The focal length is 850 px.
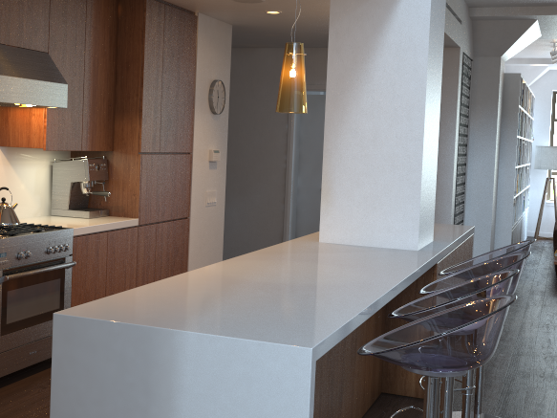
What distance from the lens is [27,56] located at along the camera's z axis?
16.5 ft

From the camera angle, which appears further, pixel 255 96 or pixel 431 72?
pixel 255 96

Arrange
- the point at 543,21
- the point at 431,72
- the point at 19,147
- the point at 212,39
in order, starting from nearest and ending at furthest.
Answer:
the point at 431,72 < the point at 19,147 < the point at 212,39 < the point at 543,21

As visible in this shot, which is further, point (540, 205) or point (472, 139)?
point (540, 205)

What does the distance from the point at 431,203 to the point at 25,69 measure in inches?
104

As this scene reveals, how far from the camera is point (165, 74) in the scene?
642 centimetres

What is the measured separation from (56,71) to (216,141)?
2365 mm

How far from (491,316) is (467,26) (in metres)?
7.15

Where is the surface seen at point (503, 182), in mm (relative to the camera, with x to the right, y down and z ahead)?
(2732, -331, 10553)

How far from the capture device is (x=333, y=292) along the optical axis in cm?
350

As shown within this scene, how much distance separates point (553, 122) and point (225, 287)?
13.0 m

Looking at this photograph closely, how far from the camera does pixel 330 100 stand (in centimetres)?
516

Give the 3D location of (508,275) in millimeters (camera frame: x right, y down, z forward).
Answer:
(892, 258, 3377)

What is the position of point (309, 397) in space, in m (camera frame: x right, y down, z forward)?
(0.09, 0.56, 2.54)

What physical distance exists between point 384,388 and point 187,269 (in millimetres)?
2475

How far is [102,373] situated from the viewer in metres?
2.76

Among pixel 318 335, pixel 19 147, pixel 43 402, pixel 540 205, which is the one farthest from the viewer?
pixel 540 205

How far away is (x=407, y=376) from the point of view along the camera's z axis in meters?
5.06

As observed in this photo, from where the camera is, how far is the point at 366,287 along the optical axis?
3.66 meters

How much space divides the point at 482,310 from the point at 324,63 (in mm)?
6586

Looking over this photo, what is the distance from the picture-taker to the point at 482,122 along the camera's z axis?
32.7 ft

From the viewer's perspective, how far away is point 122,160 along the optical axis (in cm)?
618

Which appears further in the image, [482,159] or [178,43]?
[482,159]
